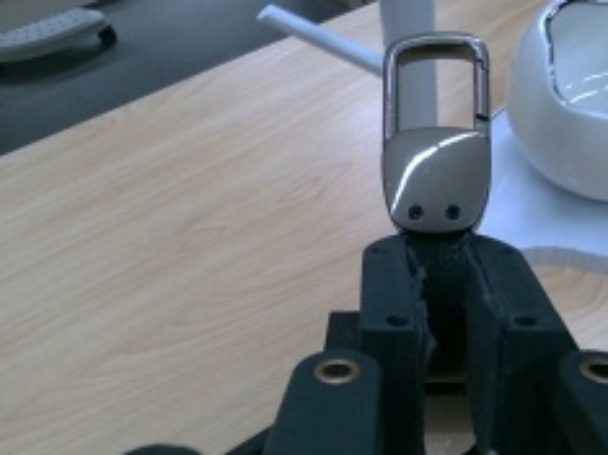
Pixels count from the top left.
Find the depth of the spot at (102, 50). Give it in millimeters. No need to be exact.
2002
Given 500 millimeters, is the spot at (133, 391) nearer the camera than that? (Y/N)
Y.
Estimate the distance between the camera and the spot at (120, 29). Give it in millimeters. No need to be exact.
2091
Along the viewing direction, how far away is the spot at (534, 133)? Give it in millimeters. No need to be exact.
289
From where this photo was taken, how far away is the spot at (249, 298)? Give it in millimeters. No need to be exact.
331
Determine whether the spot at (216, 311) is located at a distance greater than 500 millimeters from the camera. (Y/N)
N.
